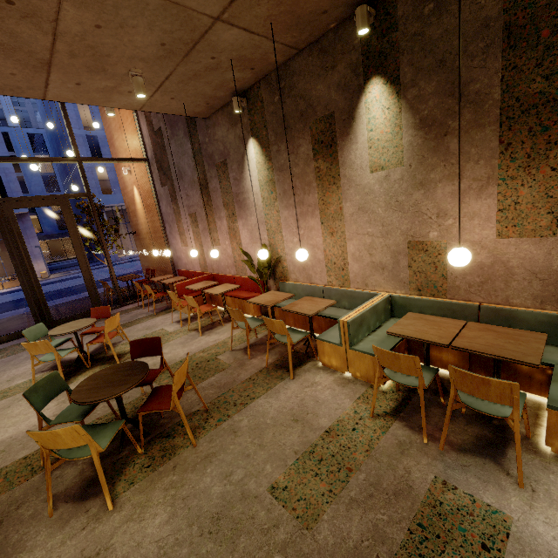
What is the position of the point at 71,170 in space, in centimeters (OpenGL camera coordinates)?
(-2369, 1242, -3192)

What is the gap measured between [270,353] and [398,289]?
2.28 metres

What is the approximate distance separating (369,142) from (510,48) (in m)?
1.60

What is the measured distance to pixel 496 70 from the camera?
2830mm

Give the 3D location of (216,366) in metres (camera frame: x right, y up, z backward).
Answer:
(-1.01, -1.42, -4.53)

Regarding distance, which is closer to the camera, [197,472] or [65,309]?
[197,472]

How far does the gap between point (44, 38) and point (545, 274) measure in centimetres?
621

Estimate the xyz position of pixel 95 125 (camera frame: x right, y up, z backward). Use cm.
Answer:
(-602, 505, -915)

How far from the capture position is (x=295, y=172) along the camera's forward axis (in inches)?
199

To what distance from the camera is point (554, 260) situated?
2.90 meters

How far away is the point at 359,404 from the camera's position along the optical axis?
3.21 meters

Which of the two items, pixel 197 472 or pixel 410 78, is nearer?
pixel 197 472

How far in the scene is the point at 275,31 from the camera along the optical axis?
3762mm

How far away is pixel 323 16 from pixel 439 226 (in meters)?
3.09

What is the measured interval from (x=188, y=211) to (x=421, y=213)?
6666 millimetres

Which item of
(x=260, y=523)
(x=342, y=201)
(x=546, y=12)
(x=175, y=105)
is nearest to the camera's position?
(x=260, y=523)

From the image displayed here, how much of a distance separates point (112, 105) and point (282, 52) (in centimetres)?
327

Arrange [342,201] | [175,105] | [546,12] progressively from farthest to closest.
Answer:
[175,105]
[342,201]
[546,12]

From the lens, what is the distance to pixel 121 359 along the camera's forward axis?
17.5 feet

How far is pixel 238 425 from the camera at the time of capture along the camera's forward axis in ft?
10.4

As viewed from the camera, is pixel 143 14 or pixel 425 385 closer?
pixel 425 385

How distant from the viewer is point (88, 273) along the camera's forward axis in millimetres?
8547

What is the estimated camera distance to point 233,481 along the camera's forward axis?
2.51m
